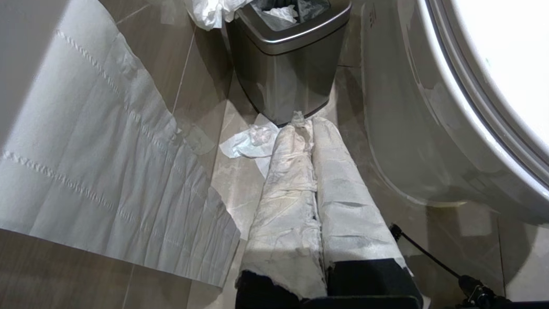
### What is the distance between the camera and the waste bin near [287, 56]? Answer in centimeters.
54.8 centimeters

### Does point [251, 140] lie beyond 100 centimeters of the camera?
Nope

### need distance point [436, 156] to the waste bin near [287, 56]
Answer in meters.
0.275 meters

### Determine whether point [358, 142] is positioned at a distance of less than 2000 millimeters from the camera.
Yep

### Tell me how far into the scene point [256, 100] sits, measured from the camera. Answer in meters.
0.736 meters

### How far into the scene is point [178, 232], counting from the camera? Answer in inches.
11.8 inches

